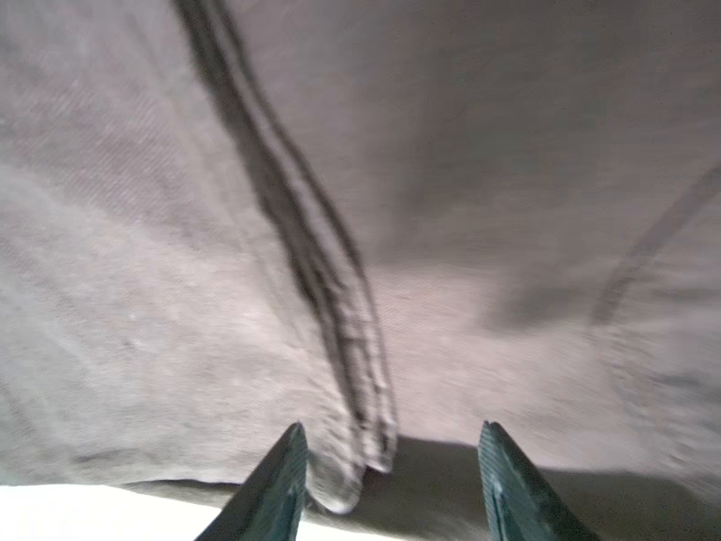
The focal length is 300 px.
Question: Give me the range from the camera to pixel (x=254, y=351). [centimetres] No need to be exact. Don't use digits.
Answer: Fifteen centimetres.

Question: Give me the range from the camera to pixel (x=631, y=403). [centimetres] No need to be exact. Don't use digits.
Answer: Eleven centimetres.

Question: Give me the range from the camera to pixel (x=36, y=463). [centimetres] No need to be exact. Don't use digits.
Answer: Twenty-four centimetres.

Question: Give me the range from the camera to pixel (x=318, y=138). [centimetres] No need to be exact. Don't use digits.
Answer: Eleven centimetres.

Question: Give me the range from the camera to pixel (x=98, y=45). [centimetres] No need to be exact. Don't use digits.
Answer: Eleven centimetres.

Question: Give me the range from the camera to pixel (x=137, y=325). [centimetres] No need to be exact. Don't use digits.
Answer: Sixteen centimetres.

Question: Find the distance between pixel (x=598, y=80) and the camera. [centimetres] No need to be exact. Don't use digits.
Answer: Eight centimetres.

